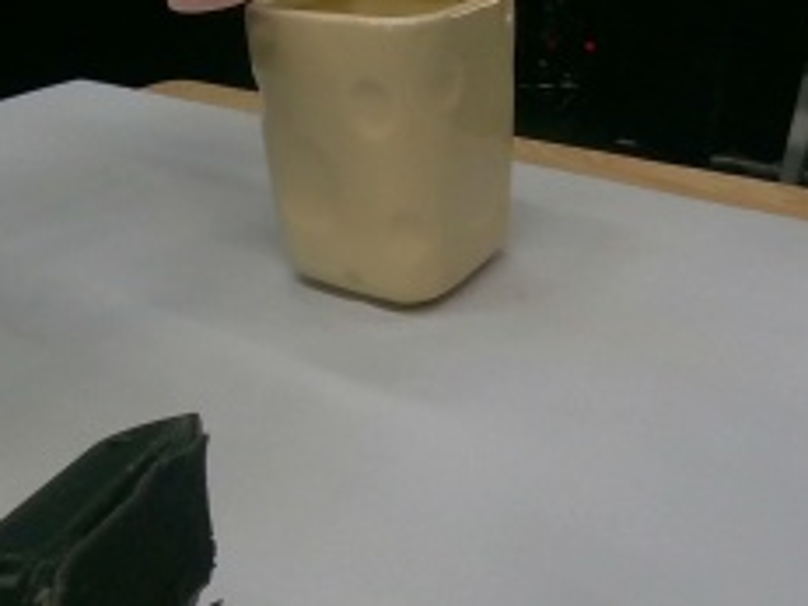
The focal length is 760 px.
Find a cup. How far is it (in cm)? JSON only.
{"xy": [383, 71], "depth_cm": 25.4}
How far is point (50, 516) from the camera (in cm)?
6.7
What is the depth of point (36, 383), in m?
0.283
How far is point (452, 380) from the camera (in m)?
0.277
